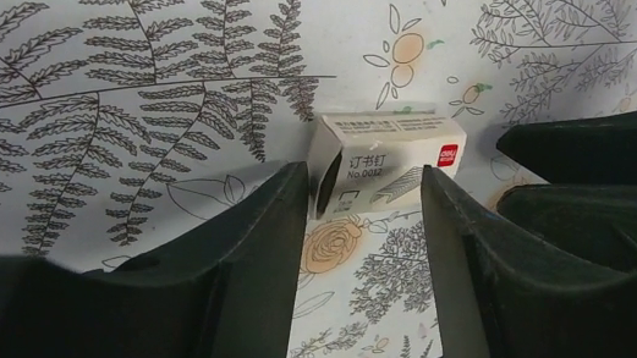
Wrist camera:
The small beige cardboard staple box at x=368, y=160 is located 0.5 centimetres from the end effector's fingertips.
